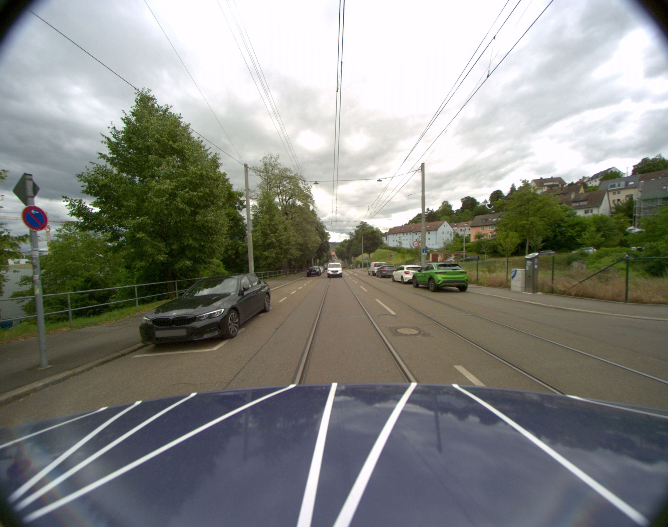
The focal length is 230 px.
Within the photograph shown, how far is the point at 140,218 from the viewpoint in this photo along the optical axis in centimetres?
920

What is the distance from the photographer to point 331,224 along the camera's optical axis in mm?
21588

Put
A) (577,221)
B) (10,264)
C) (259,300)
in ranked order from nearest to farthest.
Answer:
(10,264), (259,300), (577,221)

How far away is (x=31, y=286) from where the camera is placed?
45724 millimetres

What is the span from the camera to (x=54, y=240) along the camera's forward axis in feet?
135

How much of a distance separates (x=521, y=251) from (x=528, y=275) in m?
59.3

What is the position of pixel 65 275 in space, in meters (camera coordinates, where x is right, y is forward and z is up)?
(-46.53, 40.50, -1.71)

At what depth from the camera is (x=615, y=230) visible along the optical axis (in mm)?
46376

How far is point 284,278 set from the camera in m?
28.9

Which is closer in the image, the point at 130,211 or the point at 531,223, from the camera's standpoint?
the point at 130,211

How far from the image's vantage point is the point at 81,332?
6272mm

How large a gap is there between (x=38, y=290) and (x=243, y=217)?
4548cm

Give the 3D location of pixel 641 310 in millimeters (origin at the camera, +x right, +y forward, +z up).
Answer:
(9117, 6975, -1335)

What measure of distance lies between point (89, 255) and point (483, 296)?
5776 cm

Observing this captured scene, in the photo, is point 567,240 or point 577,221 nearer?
point 577,221

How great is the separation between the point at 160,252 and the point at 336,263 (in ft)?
72.1

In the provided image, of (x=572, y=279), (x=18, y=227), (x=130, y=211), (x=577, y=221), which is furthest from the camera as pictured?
(x=577, y=221)

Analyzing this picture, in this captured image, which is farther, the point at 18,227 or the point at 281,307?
the point at 281,307

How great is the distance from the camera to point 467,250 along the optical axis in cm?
7431

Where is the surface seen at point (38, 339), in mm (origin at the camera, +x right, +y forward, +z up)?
(-7026, 5550, -1731)

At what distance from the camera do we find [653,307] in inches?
275

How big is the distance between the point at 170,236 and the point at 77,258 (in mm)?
46244

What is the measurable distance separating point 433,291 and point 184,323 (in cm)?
1074
